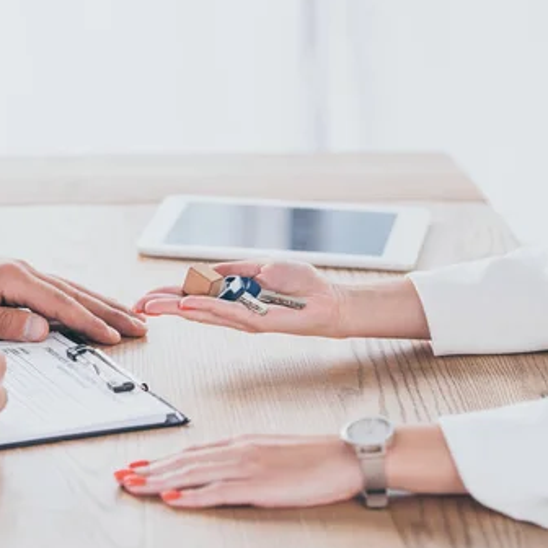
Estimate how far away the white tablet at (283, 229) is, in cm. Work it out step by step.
Opposite edges: (147, 225), (424, 240)
Real size ≈ 37.3 cm
Size in the image = √((424 − 147)² + (240 − 225)²) = 277 px
Focal length ≈ 1440 px
Depth = focal length × real size / size in the image = 1440 × 37.3 / 277 = 193.9 cm
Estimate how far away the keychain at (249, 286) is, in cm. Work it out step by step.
Opposite edges: (184, 277), (304, 307)
Real size ≈ 13.8 cm
Size in the image = √((304 − 184)² + (307 − 277)²) = 124 px
Depth = focal length × real size / size in the image = 1440 × 13.8 / 124 = 160.3 cm
